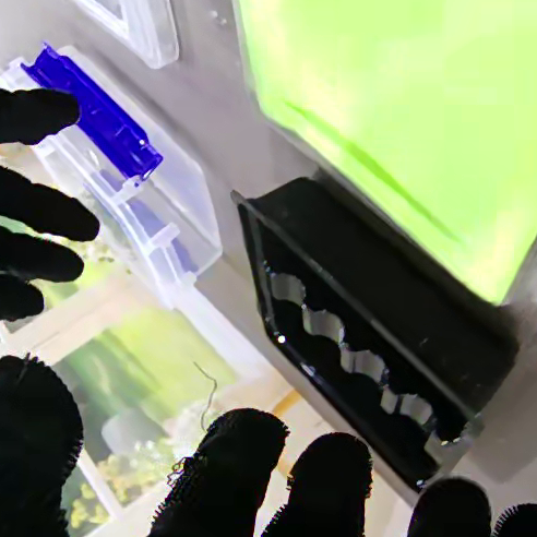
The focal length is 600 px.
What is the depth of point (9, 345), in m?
0.69
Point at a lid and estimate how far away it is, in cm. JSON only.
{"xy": [117, 160], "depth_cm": 38.3}
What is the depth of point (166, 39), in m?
0.30
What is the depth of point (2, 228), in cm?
28.4
